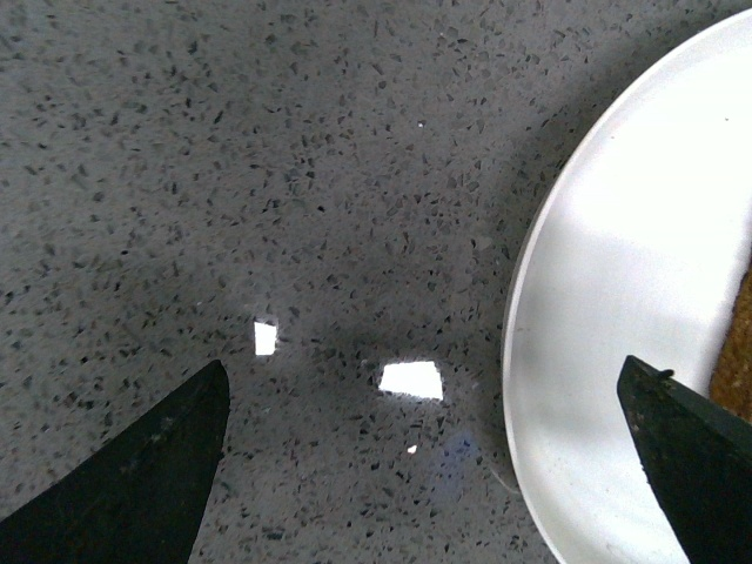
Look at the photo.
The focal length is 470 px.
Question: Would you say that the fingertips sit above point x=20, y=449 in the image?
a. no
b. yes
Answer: b

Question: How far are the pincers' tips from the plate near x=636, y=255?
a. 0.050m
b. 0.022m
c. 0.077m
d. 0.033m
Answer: c

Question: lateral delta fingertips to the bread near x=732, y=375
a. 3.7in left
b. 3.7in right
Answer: b

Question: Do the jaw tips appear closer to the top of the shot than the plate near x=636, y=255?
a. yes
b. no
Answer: b

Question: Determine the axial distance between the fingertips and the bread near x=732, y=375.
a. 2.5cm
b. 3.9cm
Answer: a

